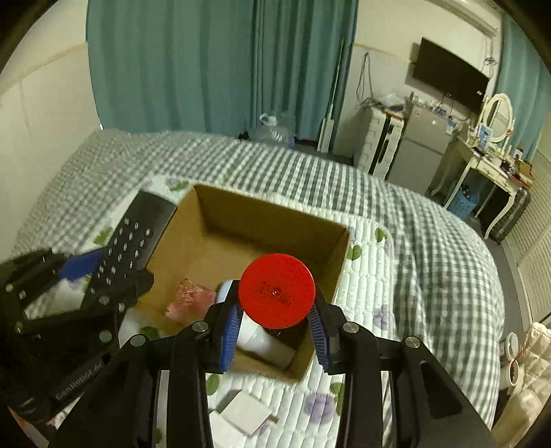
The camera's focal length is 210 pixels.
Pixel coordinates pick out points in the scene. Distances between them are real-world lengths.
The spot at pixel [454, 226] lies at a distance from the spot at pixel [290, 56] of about 2.05 meters.
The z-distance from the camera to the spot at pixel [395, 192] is 0.45 meters.
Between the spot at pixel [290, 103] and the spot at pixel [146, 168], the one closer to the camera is the spot at pixel [146, 168].
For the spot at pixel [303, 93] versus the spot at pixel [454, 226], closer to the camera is the spot at pixel [454, 226].
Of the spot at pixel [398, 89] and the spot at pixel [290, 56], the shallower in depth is the spot at pixel [398, 89].
